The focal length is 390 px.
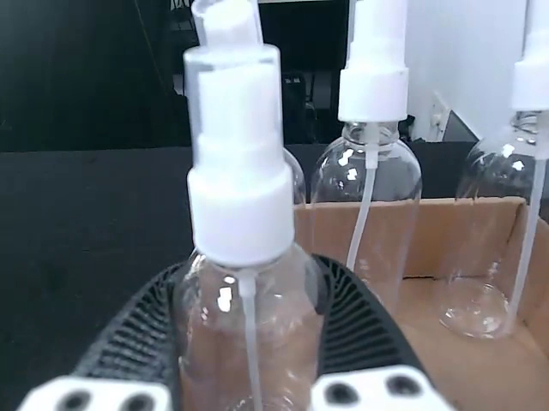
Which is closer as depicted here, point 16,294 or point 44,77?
point 16,294

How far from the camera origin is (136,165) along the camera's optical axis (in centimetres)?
29.5

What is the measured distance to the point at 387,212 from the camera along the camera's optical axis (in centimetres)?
14.7

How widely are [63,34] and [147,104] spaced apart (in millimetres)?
151

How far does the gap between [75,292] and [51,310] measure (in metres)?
0.014

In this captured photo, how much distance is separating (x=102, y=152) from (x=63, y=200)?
60 millimetres

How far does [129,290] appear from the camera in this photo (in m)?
0.202

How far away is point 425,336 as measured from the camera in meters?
0.177

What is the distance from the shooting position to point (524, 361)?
16.4 cm

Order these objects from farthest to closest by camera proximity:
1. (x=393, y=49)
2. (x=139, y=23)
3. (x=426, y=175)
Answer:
(x=139, y=23)
(x=426, y=175)
(x=393, y=49)

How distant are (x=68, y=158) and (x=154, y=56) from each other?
36.0cm

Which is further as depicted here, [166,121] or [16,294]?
[166,121]

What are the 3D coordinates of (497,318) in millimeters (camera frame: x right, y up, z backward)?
(100, -51, -171)

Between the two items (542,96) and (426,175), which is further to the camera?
(426,175)

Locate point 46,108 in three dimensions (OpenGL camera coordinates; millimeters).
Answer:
(-357, 150, -627)

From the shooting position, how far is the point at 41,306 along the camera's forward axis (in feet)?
0.651

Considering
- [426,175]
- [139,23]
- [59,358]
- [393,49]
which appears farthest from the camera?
[139,23]

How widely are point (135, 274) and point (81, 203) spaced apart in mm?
85

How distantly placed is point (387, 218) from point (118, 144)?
2.074ft

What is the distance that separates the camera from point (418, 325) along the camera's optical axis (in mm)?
181

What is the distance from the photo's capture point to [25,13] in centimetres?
53.8

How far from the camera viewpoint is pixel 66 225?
246mm

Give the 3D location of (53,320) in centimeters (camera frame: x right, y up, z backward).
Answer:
(-10.6, -5.8, -19.1)
